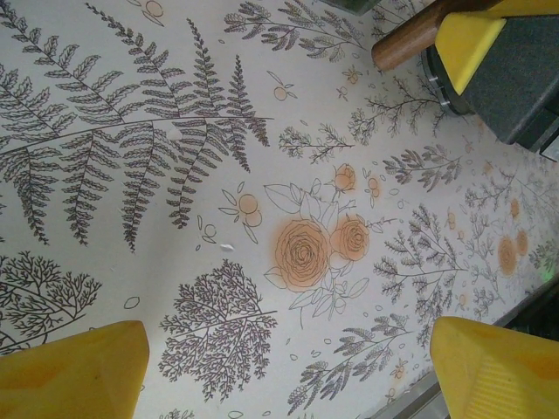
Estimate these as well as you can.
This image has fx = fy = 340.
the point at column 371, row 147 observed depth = 233 mm
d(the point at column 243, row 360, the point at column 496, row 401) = 122 mm
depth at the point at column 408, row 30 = 196 mm
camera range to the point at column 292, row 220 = 189 mm
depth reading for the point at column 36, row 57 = 127 mm
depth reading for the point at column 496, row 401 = 66 mm
